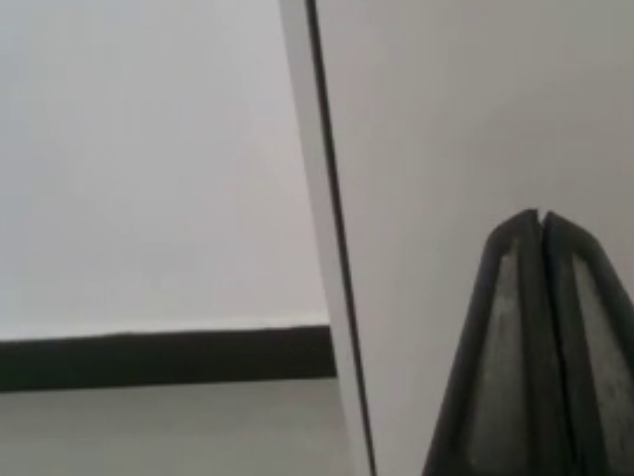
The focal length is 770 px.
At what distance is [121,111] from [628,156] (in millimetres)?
450

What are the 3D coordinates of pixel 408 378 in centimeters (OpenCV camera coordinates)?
(4.8, 7.2, 39.4)

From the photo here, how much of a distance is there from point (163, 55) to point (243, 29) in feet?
0.215

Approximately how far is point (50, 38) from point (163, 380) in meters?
0.362

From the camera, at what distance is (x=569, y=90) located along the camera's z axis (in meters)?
0.289

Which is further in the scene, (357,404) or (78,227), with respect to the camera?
(78,227)

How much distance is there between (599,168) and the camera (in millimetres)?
311

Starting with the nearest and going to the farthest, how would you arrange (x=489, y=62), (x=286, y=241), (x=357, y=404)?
(x=489, y=62) < (x=357, y=404) < (x=286, y=241)

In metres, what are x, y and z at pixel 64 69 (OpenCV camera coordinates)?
(-0.183, -0.126, 0.637)

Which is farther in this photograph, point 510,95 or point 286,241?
point 286,241

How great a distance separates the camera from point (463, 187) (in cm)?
31.8

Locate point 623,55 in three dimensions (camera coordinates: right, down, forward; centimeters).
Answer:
(11.6, -7.0, 27.9)

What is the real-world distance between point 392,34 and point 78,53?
408 mm

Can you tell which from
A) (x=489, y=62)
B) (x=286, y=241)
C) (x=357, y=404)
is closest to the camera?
(x=489, y=62)

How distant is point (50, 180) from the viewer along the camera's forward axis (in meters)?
0.702

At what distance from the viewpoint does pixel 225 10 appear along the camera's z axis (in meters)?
0.593

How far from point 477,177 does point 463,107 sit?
0.113ft

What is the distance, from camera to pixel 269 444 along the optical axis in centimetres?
76.9

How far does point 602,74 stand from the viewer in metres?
0.284

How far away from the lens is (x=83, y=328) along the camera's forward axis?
2.650ft

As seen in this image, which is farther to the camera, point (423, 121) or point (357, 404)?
point (357, 404)

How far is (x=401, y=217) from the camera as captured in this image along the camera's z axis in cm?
32.8

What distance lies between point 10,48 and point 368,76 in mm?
426
